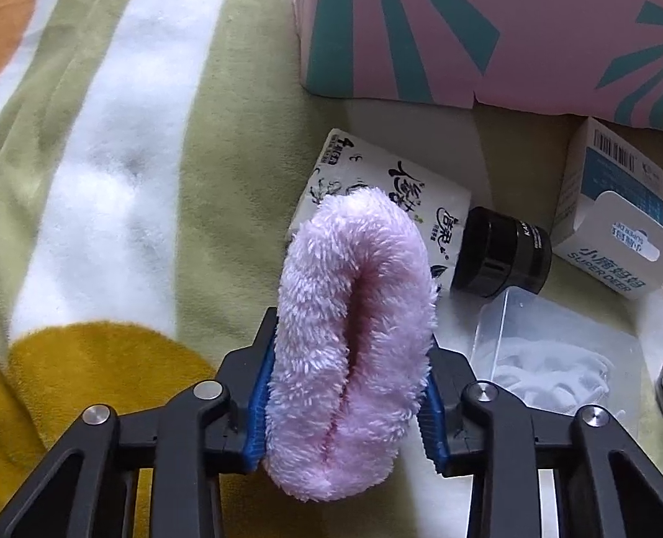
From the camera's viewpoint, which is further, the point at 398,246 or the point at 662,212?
the point at 662,212

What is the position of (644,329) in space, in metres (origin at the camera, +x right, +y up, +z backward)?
(0.167, -0.039, -0.154)

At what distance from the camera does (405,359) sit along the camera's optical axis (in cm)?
8.4

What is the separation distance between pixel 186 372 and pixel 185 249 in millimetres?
46

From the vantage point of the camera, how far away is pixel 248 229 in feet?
0.466

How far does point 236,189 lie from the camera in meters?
0.146

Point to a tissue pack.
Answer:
(377, 192)

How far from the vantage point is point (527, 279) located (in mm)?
136

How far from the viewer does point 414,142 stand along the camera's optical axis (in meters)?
0.169

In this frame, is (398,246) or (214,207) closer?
(398,246)

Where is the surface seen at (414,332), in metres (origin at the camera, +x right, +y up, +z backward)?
(0.019, -0.015, -0.085)

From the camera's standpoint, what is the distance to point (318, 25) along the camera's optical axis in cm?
13.7

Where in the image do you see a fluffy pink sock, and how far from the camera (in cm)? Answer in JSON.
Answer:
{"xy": [356, 335], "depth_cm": 8.7}

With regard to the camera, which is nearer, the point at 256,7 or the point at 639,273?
the point at 639,273

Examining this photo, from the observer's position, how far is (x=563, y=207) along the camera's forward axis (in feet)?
0.539

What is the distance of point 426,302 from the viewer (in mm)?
86

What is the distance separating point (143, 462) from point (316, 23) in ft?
0.540

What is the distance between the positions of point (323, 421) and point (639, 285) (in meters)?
0.171

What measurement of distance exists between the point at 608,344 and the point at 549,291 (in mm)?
41
